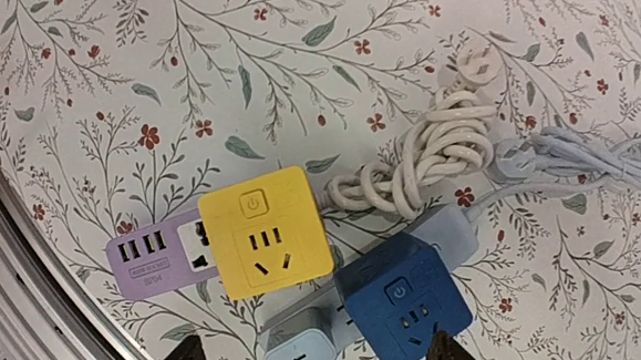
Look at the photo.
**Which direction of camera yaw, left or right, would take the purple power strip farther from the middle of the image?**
right

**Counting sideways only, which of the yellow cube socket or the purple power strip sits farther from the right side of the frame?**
the purple power strip

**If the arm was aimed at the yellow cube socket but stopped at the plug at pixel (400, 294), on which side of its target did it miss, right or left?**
right

